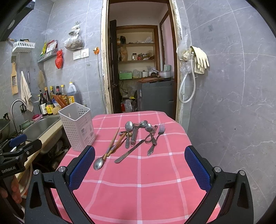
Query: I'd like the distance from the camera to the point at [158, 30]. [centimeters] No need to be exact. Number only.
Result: 162
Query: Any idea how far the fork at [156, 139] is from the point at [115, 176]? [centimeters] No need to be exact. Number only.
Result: 21
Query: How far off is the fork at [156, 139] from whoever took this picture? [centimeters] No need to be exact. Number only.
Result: 39
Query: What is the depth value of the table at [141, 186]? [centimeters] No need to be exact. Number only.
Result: 22
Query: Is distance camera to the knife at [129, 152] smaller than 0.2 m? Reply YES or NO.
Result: NO
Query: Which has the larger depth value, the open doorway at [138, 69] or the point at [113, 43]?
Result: open doorway at [138, 69]
